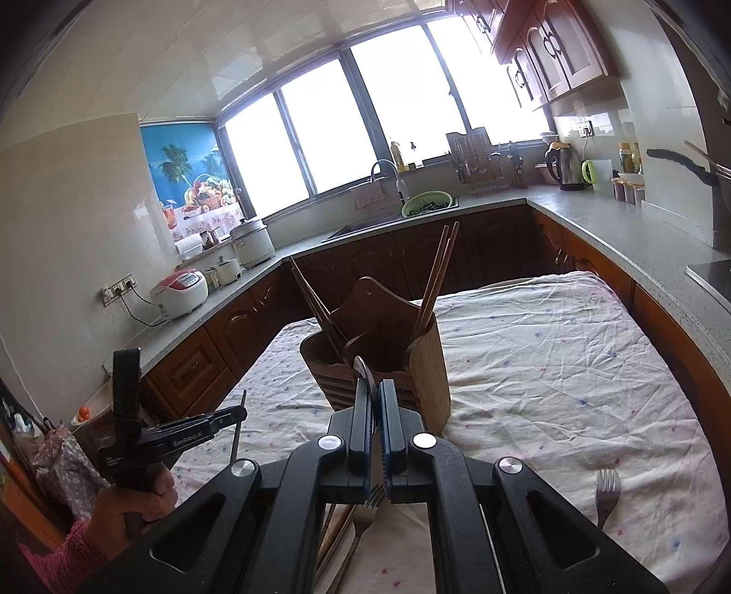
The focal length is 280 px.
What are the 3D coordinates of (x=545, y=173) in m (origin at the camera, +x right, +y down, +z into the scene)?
(1.022, -0.826, 1.273)

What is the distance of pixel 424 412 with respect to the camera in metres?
0.268

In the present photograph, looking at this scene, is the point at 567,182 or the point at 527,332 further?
the point at 567,182

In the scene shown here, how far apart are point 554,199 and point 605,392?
3.394 ft

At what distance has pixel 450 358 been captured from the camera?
16.65 inches

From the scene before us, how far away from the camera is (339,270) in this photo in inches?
62.65

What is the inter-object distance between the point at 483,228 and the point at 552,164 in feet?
1.779

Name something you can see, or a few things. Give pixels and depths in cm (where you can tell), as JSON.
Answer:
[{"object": "metal spoon", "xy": [366, 370]}, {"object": "wooden utensil holder", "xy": [389, 352], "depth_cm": 30.5}]

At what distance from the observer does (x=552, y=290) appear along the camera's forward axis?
468mm

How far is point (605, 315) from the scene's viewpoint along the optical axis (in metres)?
0.351

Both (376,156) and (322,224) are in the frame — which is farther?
(322,224)

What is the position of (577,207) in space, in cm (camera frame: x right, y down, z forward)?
(74.0, -38.1, 75.7)

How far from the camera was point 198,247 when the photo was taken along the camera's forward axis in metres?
1.661

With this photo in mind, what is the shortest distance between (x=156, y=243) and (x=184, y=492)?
5.370ft

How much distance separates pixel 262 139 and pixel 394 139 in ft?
3.876

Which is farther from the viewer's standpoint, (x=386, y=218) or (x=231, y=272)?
(x=386, y=218)

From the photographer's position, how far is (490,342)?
1.383 feet

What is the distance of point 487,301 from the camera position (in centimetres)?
52.6
